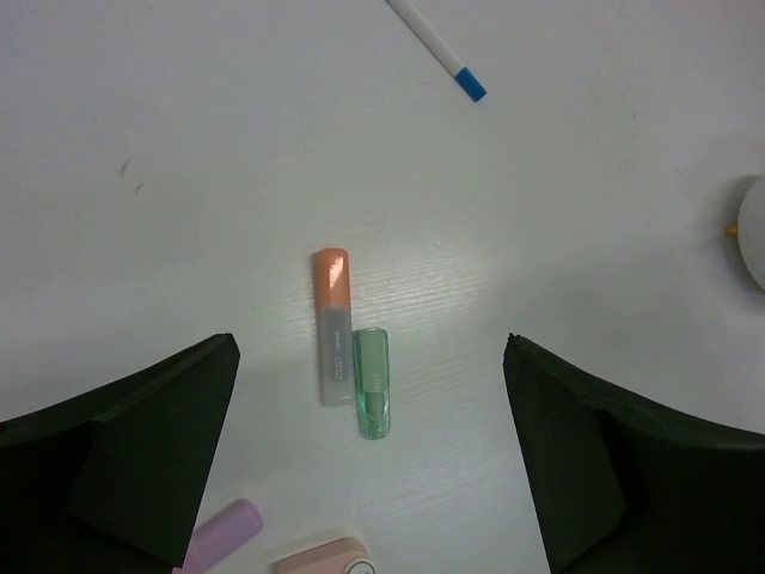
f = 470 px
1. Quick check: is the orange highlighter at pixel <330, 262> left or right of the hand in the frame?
left
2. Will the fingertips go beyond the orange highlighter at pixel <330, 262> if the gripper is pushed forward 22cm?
yep
